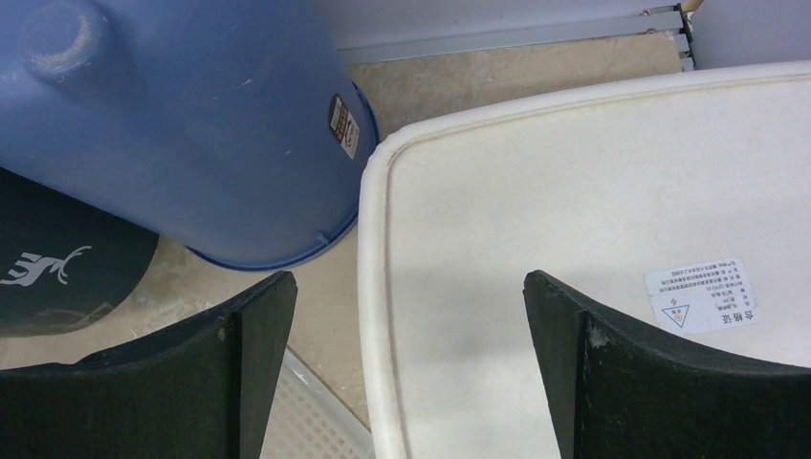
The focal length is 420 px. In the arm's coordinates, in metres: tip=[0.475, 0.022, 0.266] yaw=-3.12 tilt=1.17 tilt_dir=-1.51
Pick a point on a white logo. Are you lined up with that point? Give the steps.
White logo: at (34, 263)
Where the gripper would land, going straight down: (420, 297)
Gap right in the image ≈ -0.297 m
Gap up in the image ≈ 0.036 m
Image right, in the arm's axes = (cos(yaw), sin(yaw)) = (cos(-3.12), sin(-3.12)) = (-1.000, -0.022)
Image up, in the arm's axes = (-sin(yaw), cos(yaw)) = (0.022, -1.000)
Move = gap right × image right + gap up × image up = -0.297 × (-1.000, -0.022) + 0.036 × (0.022, -1.000) = (0.298, -0.029) m
Goal = tip + move = (0.475, 0.022) + (0.298, -0.029) = (0.773, -0.007) m
Distance to move = √(0.298² + (-0.029)²) = 0.299 m
Lined up (within 0.02 m)? 0.299 ≥ 0.02, so no
